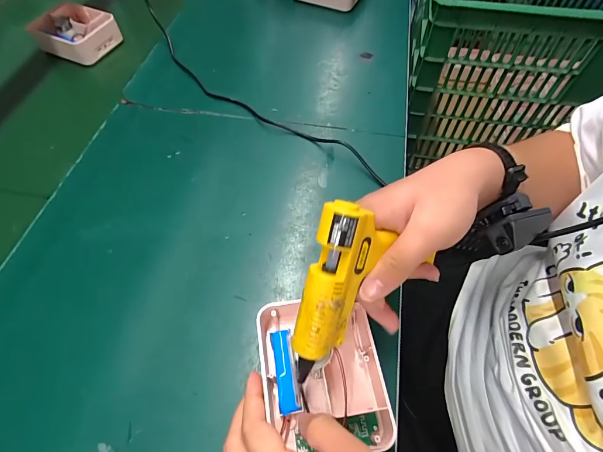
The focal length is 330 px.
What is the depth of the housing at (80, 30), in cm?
59.6
